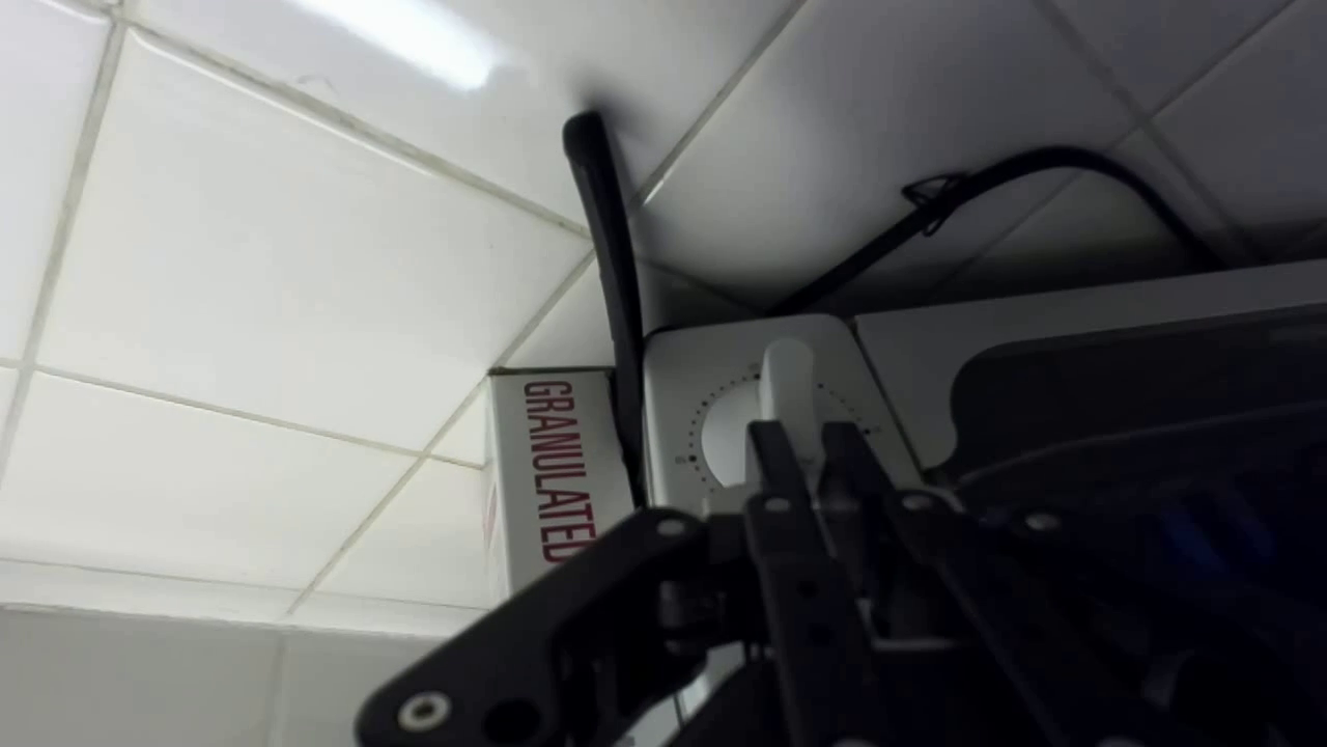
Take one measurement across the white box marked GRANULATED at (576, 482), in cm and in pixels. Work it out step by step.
Real size ≈ 3.9 cm
Edges: (492, 488), (627, 479)
Size in pixels = √((627 - 492)² + (488 - 479)²) = 135 px
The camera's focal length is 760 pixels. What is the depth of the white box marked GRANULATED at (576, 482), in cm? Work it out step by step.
Depth = focal length · real size / size in pixels = 760 · 3.9 / 135 = 22.0 cm
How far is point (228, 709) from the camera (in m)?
0.326
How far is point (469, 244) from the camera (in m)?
0.207
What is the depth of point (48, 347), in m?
0.208
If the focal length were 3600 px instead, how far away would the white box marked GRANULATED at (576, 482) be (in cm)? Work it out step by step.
Depth = focal length · real size / size in pixels = 3600 · 3.9 / 135 = 104.0 cm
